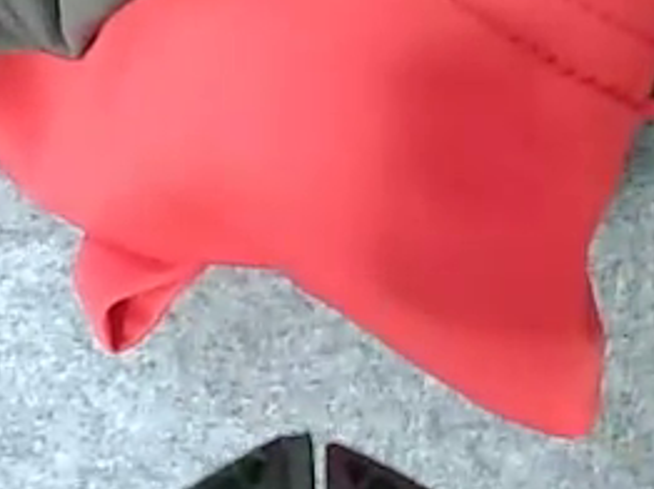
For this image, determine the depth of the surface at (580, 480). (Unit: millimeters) Around 231 millimeters.
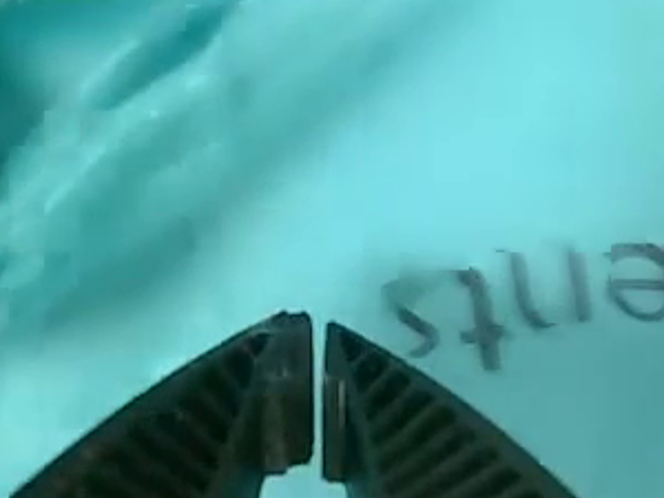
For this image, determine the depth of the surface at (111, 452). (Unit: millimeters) Around 104 millimeters.
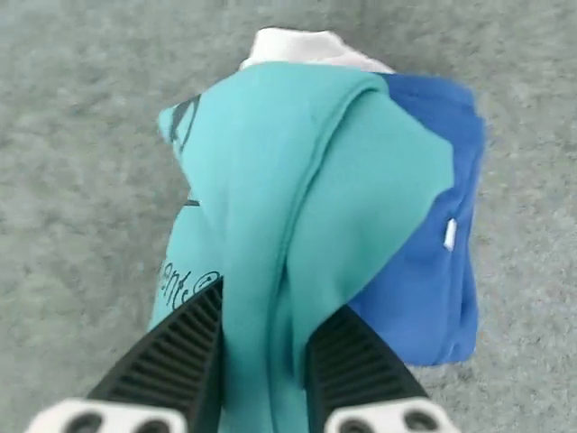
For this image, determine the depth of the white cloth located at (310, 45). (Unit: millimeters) Around 254 millimeters.
